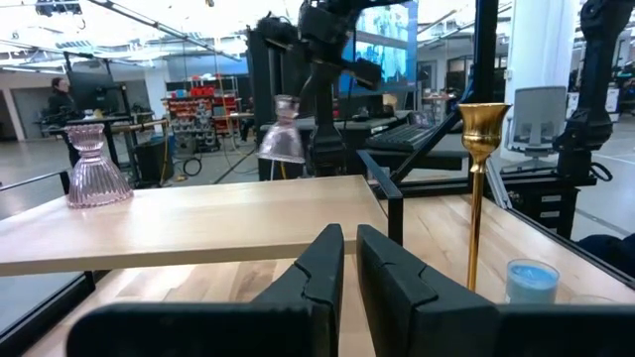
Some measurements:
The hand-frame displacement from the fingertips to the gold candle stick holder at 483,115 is 0.109 m right, 0.021 m up and 0.141 m forward.
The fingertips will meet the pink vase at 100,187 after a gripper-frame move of 0.276 m left, 0.082 m down and 0.261 m forward.
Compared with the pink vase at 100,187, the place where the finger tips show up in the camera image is lower.
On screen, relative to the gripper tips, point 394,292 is lower.
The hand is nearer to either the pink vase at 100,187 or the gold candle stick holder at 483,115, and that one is the gold candle stick holder.
